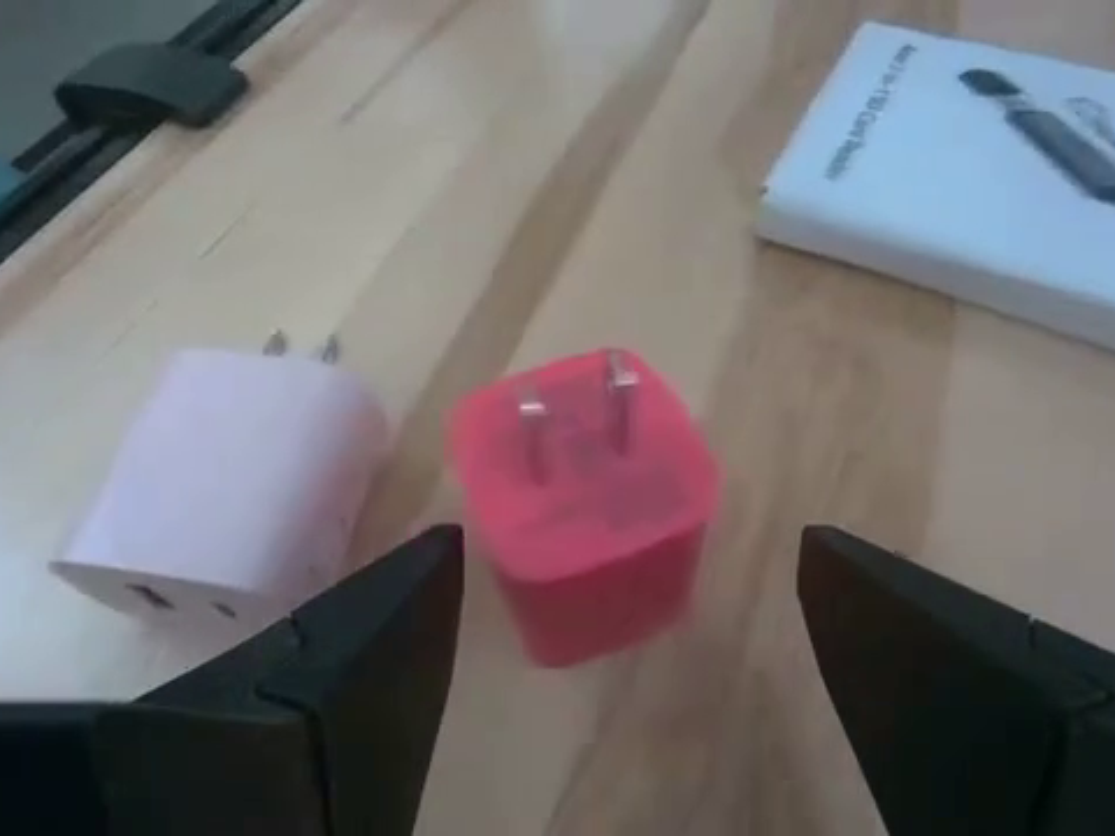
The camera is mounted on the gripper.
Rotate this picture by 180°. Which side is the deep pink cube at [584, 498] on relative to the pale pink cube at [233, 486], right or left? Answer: Left.
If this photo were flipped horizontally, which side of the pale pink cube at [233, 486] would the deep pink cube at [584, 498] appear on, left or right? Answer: Left.
